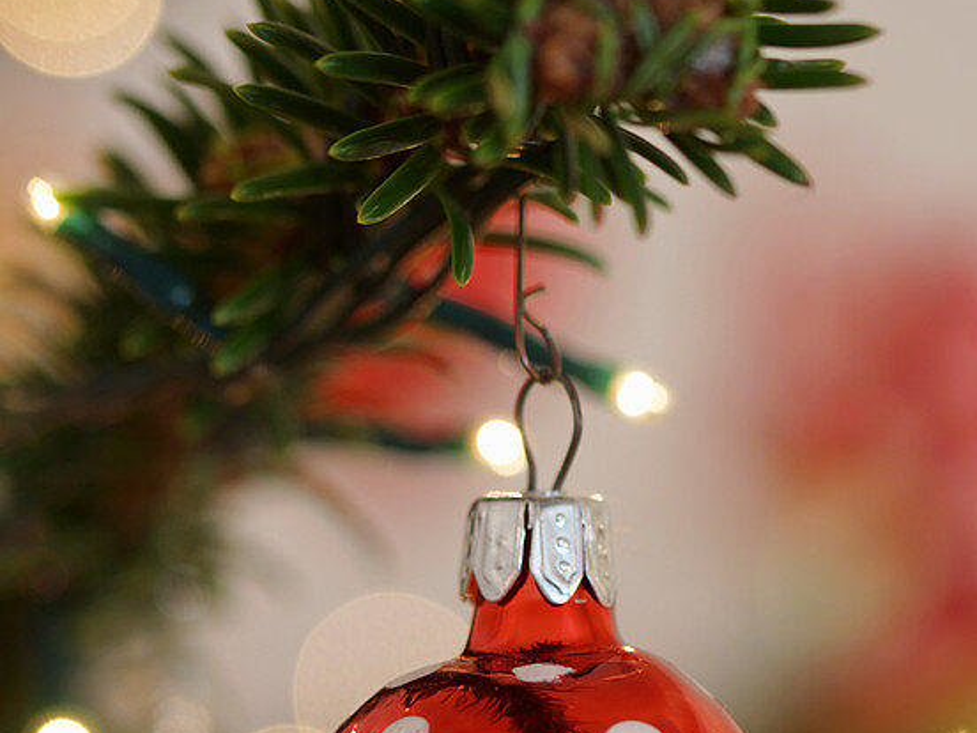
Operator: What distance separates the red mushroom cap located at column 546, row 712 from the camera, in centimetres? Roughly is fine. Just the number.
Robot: 16
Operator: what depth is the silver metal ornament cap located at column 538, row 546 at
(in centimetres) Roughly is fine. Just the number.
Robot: 17
